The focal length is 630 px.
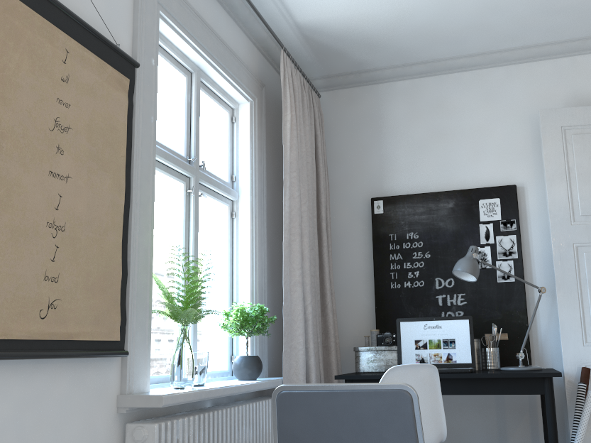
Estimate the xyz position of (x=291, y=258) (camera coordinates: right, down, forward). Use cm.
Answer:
(-2, 21, 356)

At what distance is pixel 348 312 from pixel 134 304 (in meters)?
2.10

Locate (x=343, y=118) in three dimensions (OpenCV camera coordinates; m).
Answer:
(0.34, -0.73, 4.51)

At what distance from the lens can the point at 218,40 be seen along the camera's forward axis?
11.0ft

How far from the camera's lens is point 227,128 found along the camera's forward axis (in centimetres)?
369

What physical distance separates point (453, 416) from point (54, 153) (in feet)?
9.65

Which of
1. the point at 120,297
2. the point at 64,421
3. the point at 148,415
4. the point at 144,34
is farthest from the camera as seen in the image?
the point at 144,34

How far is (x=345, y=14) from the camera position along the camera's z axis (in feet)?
12.1

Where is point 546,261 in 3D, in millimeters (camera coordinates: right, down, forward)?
(1575, 251, 3884)

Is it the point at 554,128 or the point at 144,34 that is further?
the point at 554,128

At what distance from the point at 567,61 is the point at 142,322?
10.6 ft

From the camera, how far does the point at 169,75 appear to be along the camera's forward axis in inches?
122

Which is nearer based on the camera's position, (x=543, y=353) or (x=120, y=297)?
(x=120, y=297)

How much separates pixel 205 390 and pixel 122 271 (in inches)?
23.7

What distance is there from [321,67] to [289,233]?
1.44 metres

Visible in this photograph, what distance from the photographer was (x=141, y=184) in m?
2.51

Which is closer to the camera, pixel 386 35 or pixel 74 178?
pixel 74 178

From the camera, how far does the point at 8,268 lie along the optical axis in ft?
5.87

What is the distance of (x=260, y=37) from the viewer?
12.6 ft

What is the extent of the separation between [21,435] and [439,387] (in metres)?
1.77

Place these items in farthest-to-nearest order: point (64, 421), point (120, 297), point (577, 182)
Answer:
point (577, 182) > point (120, 297) > point (64, 421)

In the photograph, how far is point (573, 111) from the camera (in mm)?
3864

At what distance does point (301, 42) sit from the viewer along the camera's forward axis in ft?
13.2
